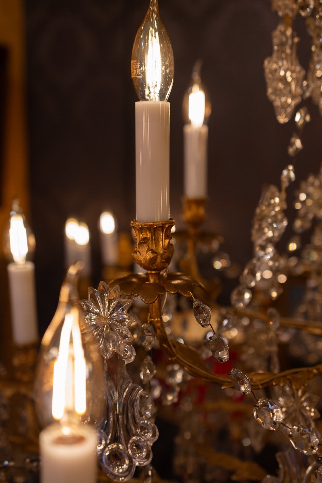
**I'm wondering whether the faceted crystal bead at (268, 413) is less wide than 0.03 m. Answer yes or no.**
yes

**Give your best guess for how wide the crystal pendant at (284, 72) is. (Unit: m) Digits only.**
0.031

**To grasp the glowing filament at (70, 371), what opening width is needed (m)? Digits only.**
0.017

**What's the flame-shaped light bulb at (68, 364)'s width (m)? Digits only.**
0.036

**Tell me the actual length of the glowing filament at (70, 371). (Unit: m) Digits only.**
0.057

**Please compare the flame-shaped light bulb at (68, 364) and the crystal pendant at (284, 72) and say which is nearer to the camera.**
flame-shaped light bulb

